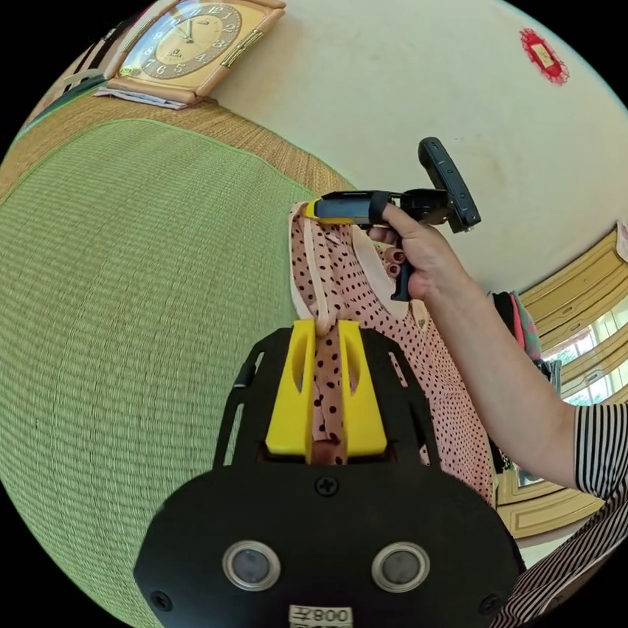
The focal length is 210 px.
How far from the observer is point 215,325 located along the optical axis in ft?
0.552

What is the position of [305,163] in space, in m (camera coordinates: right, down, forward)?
(-0.027, -0.406, 0.483)

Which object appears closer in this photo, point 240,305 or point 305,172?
point 240,305

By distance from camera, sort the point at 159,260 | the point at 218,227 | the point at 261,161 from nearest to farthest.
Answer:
the point at 159,260, the point at 218,227, the point at 261,161

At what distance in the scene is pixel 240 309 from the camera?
0.625ft

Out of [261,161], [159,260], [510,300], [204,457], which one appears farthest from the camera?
[510,300]

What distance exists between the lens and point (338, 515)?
36mm

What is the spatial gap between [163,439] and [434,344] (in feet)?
1.698

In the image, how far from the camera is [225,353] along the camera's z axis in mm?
163

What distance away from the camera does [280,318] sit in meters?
0.214

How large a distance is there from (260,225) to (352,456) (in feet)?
0.896

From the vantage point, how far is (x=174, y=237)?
6.90 inches

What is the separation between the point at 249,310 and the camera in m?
0.195

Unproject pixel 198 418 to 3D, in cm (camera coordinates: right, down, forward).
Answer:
(-8.5, 7.3, 12.6)

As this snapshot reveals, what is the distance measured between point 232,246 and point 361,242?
0.828 ft

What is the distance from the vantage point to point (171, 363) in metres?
0.132

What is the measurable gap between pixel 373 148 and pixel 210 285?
66.6 centimetres

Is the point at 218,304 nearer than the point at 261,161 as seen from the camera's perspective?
Yes

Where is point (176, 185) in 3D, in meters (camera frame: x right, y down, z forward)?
(-0.172, -0.161, 0.200)

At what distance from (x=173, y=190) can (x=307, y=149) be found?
1.657ft

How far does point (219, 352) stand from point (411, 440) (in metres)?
0.152

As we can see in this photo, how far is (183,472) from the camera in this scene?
9.9 centimetres

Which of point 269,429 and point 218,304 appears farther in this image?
point 218,304
